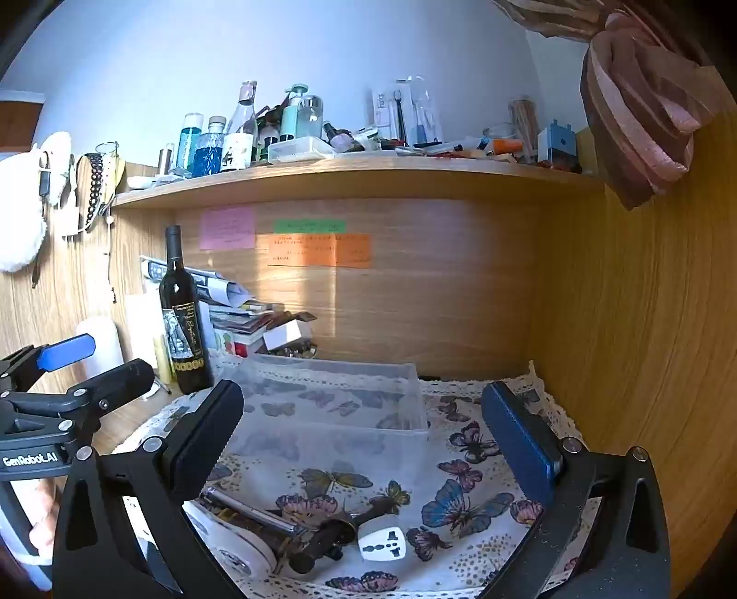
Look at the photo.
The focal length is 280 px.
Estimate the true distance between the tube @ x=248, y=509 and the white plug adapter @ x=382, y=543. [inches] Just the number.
5.1
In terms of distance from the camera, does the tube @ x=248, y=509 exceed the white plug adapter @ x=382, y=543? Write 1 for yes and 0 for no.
1
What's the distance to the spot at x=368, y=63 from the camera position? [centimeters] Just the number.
43.1
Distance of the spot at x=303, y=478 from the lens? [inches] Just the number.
10.4
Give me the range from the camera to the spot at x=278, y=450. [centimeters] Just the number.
30.8
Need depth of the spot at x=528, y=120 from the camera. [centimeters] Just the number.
34.1
